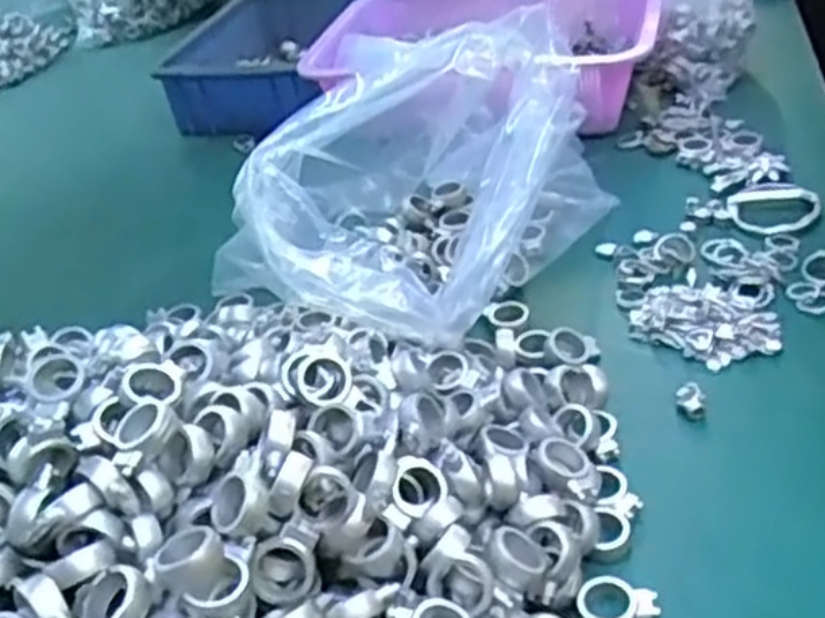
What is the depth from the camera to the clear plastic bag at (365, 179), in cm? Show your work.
Opposite edges: (234, 202), (618, 202)
Real size across the view ≈ 26.1 cm
Apparent size = 618 - 234 = 384 px
Focal length ≈ 930 px
Distance from the camera = focal length * real size / apparent size = 930 * 26.1 / 384 = 63.2 cm
